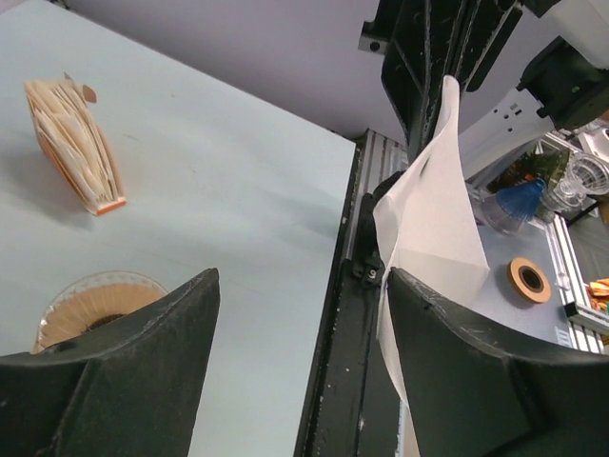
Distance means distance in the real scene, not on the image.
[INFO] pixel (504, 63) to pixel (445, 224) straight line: 697 millimeters
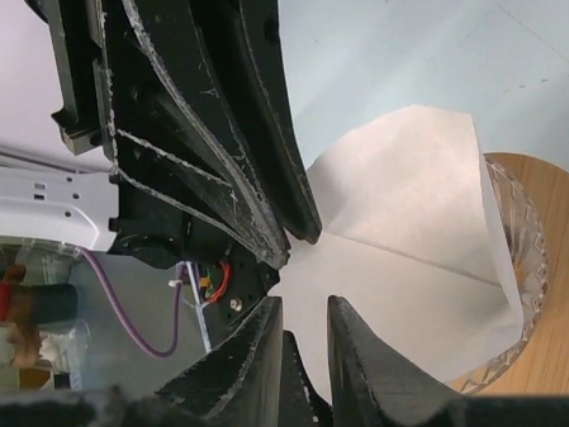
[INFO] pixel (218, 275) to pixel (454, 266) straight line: 395 millimeters
